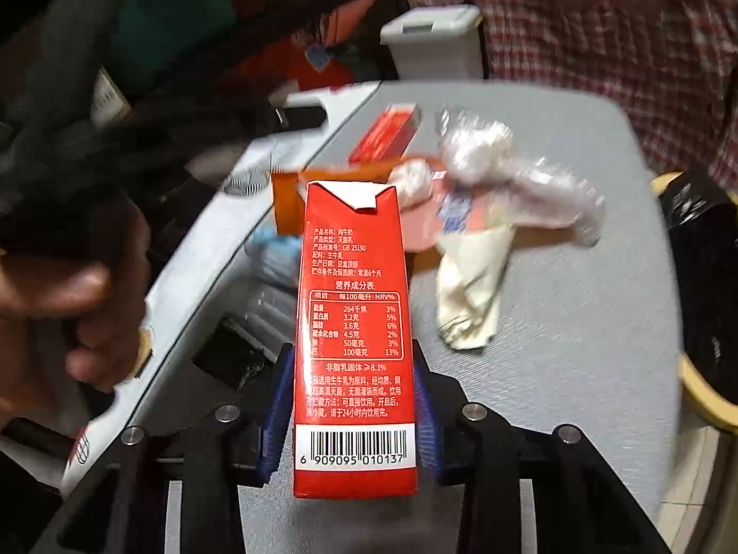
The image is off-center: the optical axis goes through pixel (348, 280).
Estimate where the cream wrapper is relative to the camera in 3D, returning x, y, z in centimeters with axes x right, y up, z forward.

(6.8, -0.8, 17.2)

